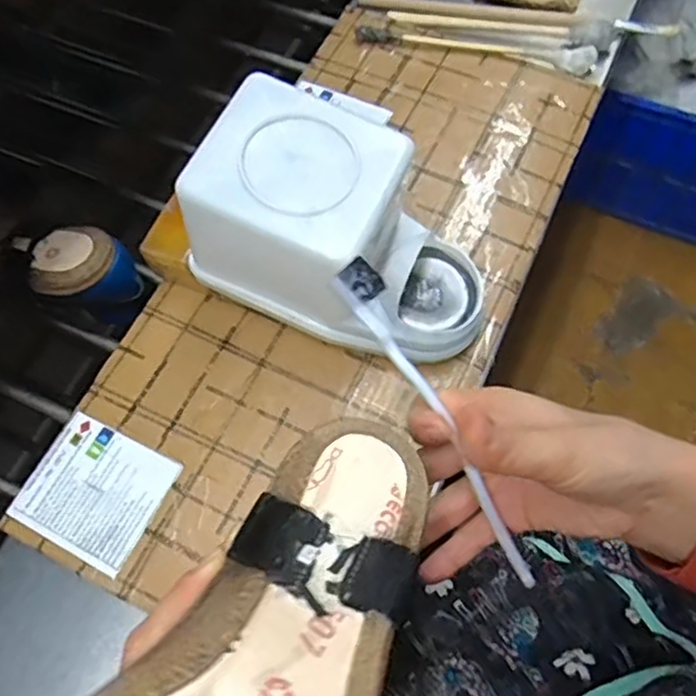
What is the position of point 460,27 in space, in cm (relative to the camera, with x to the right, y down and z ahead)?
(9.7, -27.8, 55.9)

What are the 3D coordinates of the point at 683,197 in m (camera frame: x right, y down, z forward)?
(0.666, -0.299, 1.282)

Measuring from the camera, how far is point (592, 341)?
128.6 cm

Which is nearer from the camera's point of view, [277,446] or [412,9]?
[277,446]

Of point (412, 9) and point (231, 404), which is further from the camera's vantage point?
point (412, 9)

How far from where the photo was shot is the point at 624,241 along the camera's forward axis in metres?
1.380

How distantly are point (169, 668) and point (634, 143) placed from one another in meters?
1.289

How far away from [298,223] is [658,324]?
3.808 feet

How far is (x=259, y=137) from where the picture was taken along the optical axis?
361 millimetres

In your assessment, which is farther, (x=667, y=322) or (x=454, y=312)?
(x=667, y=322)

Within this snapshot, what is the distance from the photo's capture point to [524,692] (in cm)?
34.5

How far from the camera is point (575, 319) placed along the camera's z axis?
4.277 feet

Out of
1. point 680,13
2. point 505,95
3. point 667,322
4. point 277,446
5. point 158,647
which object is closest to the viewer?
point 158,647

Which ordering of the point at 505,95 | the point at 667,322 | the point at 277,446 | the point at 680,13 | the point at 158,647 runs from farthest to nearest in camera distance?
the point at 667,322, the point at 680,13, the point at 505,95, the point at 277,446, the point at 158,647

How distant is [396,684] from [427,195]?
35.0 cm

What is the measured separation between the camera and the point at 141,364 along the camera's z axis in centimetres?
44.4

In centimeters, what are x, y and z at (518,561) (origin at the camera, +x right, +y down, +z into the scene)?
(8.0, 10.1, 30.4)

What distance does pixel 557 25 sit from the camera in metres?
0.552

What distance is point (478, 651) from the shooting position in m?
0.394

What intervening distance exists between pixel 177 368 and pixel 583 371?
1.003 metres

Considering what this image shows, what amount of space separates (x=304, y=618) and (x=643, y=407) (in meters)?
1.173

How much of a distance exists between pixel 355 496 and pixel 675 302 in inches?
51.04

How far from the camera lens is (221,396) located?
16.99 inches
